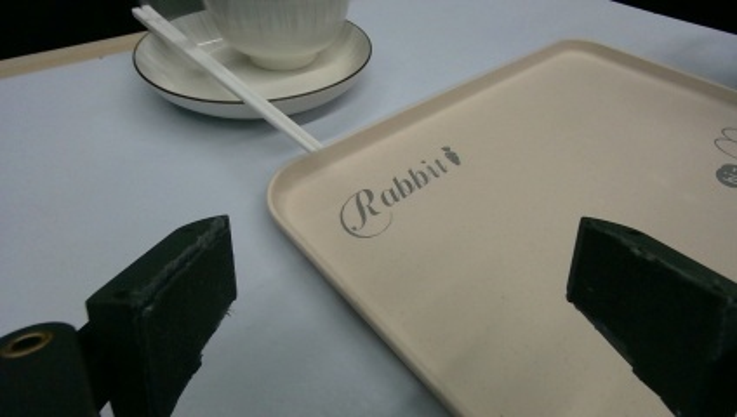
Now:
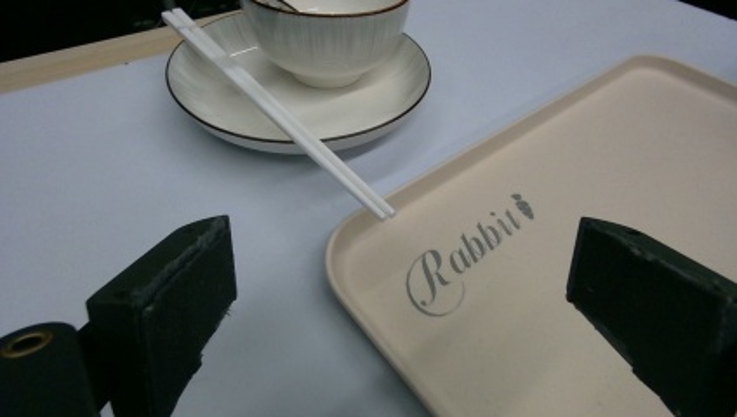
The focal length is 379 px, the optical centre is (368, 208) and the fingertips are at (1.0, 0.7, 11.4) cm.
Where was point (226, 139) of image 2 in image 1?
[186, 106]
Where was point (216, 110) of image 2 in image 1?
[180, 87]
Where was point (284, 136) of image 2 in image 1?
[235, 98]
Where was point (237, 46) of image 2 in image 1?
[202, 37]
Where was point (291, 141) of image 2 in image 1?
[241, 102]
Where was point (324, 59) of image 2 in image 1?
[274, 40]
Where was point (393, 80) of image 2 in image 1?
[342, 62]
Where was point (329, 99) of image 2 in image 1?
[283, 79]
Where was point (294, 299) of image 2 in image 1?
[243, 231]
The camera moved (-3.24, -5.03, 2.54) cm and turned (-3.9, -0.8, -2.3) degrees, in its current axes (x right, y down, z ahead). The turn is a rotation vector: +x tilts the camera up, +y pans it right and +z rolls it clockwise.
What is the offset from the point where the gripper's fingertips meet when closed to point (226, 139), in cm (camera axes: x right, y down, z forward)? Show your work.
Same point in image 1: (186, 106)
Lens distortion: small
With the camera's turn undone = (186, 106) rotated by (3.9, 0.8, 2.3) degrees = (193, 71)
Disparity in y = 71 − 139 = -68 px
Pixels from centre = 71 − 208 = -137 px
Depth = (focal length × move down − pixels from centre × move ahead) / disparity = (379 × (-5.03) − (-137) × 2.54) / (-68) = (-1906.37 − (-347.98)) / (-68) = -1558.39 / (-68) = 22.9 cm
Right of the camera = (x − centre x) × depth / focal length = (226 − 368) × 22.9 / 379 = -8.6 cm
Down from the camera = (y − centre y) × depth / focal length = (139 − 208) × 22.9 / 379 = -4.2 cm
From the fingertips = (right, down, depth) − fingertips = (-8.6, -4.2, 22.9) − (1.0, 0.7, 11.4) = (-9.6, -4.9, 11.5) cm
Between the fingers? no
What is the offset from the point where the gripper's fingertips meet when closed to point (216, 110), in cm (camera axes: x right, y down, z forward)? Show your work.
Same point in image 1: (180, 87)
Lens distortion: small
With the camera's turn undone = (180, 87) rotated by (3.9, 0.8, 2.3) degrees = (188, 51)
Disparity in y = 51 − 110 = -59 px
Pixels from centre = 51 − 208 = -157 px
Depth = (focal length × move down − pixels from centre × move ahead) / disparity = (379 × (-5.03) − (-157) × 2.54) / (-59) = (-1906.37 − (-398.78)) / (-59) = -1507.59 / (-59) = 25.6 cm
Right of the camera ≈ -10.4 cm
Down from the camera ≈ -6.7 cm
From the fingertips = (right, down, depth) − fingertips = (-10.4, -6.7, 25.6) − (1.0, 0.7, 11.4) = (-11.4, -7.4, 14.2) cm
Between the fingers? no
